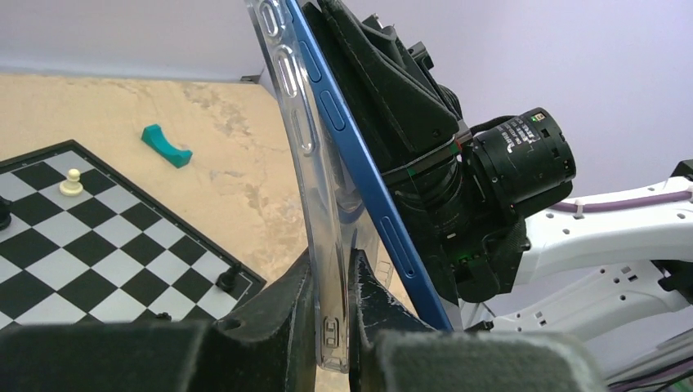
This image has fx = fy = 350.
Distance between the blue phone at (359, 163) and the surface at (607, 260) please
Tell me briefly. -> I'd say 12 inches.
Okay, the blue phone at (359, 163) versus the black pawn at (229, 279): which one's closer to the camera? Tell me briefly. -> The blue phone sits closer.
Check if the surface at (163, 204) is closer to camera than the white pawn at (73, 181). Reply YES or NO. -> NO
The surface at (248, 244) — depth? Tell me briefly. -> Around 21 inches.
What's the z-distance of the surface at (435, 220) from the camera? Tell me briefly. -> Depth: 10 inches.
What's the depth to the surface at (489, 29)? Tell me briefly. -> The surface at (489, 29) sits about 25 inches away.
How much further away from here is the surface at (540, 76) than the surface at (607, 260)? Tell me briefly. -> 12 inches.
The white pawn at (73, 181) from the surface at (310, 131), distance? Tell me briefly. -> The distance is about 17 inches.
